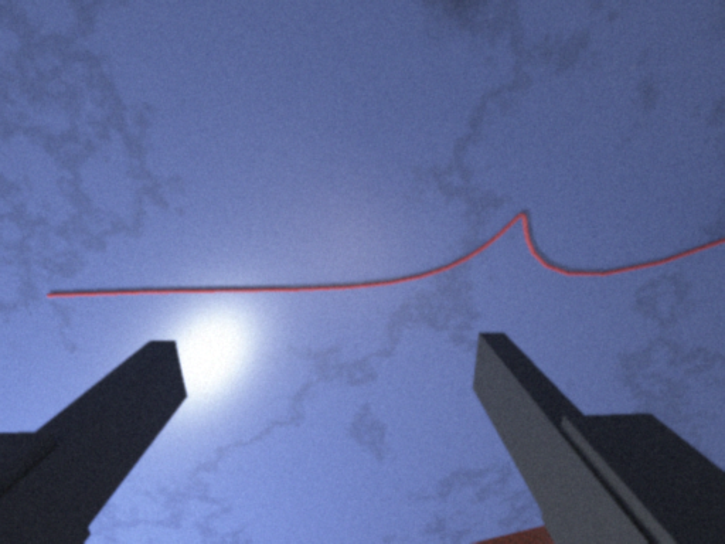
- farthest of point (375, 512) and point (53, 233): Point (375, 512)
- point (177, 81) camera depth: 0.179 m
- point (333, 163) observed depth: 0.197 m
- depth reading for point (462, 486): 0.312 m
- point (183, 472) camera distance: 0.296 m
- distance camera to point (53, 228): 0.208 m
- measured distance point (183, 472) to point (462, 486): 0.277 m
